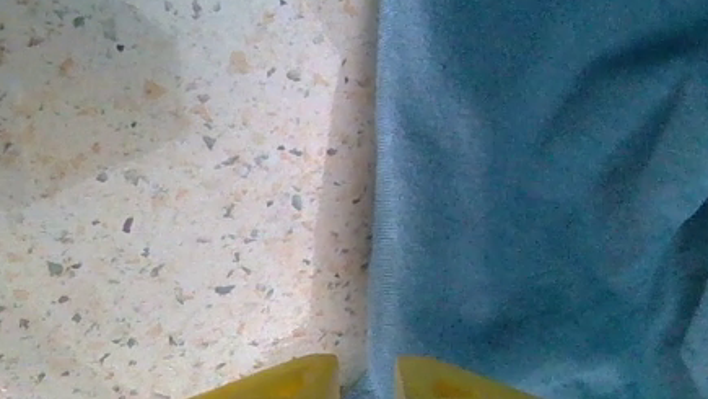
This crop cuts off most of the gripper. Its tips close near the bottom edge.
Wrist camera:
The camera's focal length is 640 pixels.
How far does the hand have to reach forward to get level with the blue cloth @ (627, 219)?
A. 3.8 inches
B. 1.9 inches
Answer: A
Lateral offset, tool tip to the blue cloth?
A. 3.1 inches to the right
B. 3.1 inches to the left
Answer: A
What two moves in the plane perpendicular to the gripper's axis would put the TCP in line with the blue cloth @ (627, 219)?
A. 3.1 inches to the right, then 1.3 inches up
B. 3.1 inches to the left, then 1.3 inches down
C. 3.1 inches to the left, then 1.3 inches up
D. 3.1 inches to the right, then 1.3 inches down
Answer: D
